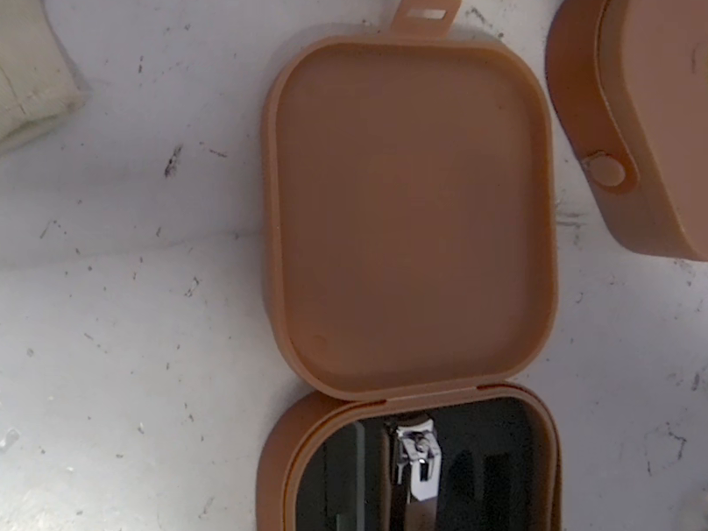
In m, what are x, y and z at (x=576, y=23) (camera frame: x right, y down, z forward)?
(0.071, -0.077, 0.237)

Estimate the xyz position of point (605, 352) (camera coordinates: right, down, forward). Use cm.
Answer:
(9.4, 3.3, 27.7)

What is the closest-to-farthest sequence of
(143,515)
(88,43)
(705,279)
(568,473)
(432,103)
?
(88,43)
(143,515)
(432,103)
(568,473)
(705,279)

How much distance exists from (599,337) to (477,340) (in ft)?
0.233

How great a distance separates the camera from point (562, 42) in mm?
239

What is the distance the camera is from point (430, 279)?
0.218 m

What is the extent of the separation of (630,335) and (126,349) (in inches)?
8.18

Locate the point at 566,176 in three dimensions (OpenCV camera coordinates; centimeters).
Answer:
(7.4, -3.1, 25.7)

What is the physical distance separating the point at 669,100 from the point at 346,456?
15.3 cm

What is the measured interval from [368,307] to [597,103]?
0.102m

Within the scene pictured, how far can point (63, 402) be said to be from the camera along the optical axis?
0.160 metres

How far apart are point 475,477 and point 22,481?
6.17 inches

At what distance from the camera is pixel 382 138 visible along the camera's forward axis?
0.678 ft

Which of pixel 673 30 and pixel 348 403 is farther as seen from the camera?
pixel 673 30

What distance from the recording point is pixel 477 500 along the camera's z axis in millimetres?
234

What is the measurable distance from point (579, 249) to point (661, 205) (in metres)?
0.030

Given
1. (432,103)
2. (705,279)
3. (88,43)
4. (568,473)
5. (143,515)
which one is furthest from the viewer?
(705,279)

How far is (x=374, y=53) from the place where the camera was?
0.666 ft

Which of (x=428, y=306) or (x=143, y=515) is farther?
(x=428, y=306)

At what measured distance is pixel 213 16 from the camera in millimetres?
175

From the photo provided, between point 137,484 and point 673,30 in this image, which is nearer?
point 137,484

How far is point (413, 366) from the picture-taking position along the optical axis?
0.214 m

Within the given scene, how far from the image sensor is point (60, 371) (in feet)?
0.520
